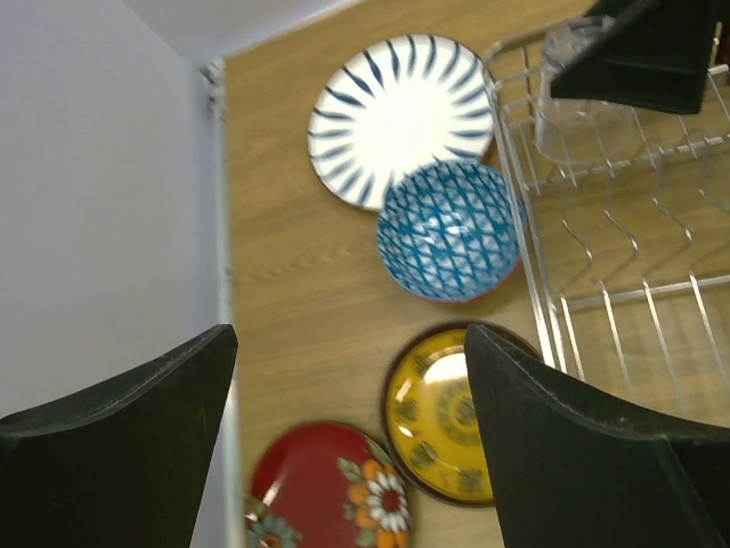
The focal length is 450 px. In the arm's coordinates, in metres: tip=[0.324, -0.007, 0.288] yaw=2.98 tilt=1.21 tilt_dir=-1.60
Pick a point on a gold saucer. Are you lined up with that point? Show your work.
Gold saucer: pixel (439, 417)
Going straight down, the gripper lands at: (464, 390)
Offset right in the image ≈ -0.023 m
Offset up in the image ≈ -0.022 m
Image right, in the arm's axes = (cos(yaw), sin(yaw)) = (cos(2.98), sin(2.98)) = (-0.987, 0.161)
Image up, in the arm's axes = (-sin(yaw), cos(yaw)) = (-0.161, -0.987)
Move = offset right * image right + offset up * image up = -0.023 * (-0.987, 0.161) + (-0.022) * (-0.161, -0.987) = (0.026, 0.018) m
Goal = tip + move = (0.324, -0.007) + (0.026, 0.018) = (0.350, 0.011) m
Distance to move = sqrt(0.026^2 + 0.018^2) = 0.032 m
Lined up (within 0.02 m)? 0.032 >= 0.02, so no
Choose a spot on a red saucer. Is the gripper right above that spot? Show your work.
Red saucer: pixel (332, 491)
Going straight down, the gripper lands at: (464, 390)
Offset right in the image ≈ -0.123 m
Offset up in the image ≈ -0.085 m
Image right, in the arm's axes = (cos(yaw), sin(yaw)) = (cos(2.98), sin(2.98)) = (-0.987, 0.161)
Image up, in the arm's axes = (-sin(yaw), cos(yaw)) = (-0.161, -0.987)
Move = offset right * image right + offset up * image up = -0.123 * (-0.987, 0.161) + (-0.085) * (-0.161, -0.987) = (0.135, 0.064) m
Goal = tip + move = (0.324, -0.007) + (0.135, 0.064) = (0.459, 0.057) m
Distance to move = sqrt(0.135^2 + 0.064^2) = 0.149 m
Lined up (within 0.02 m)? 0.149 >= 0.02, so no
